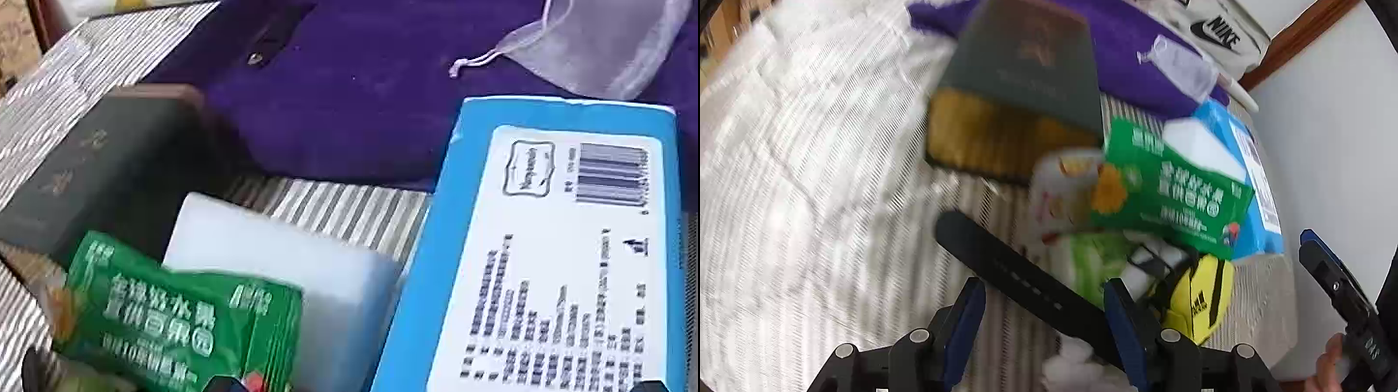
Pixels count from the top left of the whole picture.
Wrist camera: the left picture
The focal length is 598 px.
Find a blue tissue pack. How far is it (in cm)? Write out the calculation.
Position in the image: (521, 289)
Edges: (399, 288), (686, 333)
Apparent size = sqrt((686 - 399)^2 + (333 - 288)^2) = 291 px
True size: about 8.7 cm
Distance from the camera = focal length * true size / apparent size = 598 * 8.7 / 291 = 17.9 cm
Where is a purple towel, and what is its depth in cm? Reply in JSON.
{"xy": [406, 57], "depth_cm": 37.2}
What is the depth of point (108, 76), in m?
0.454
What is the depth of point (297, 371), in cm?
18.2
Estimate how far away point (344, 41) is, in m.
0.402
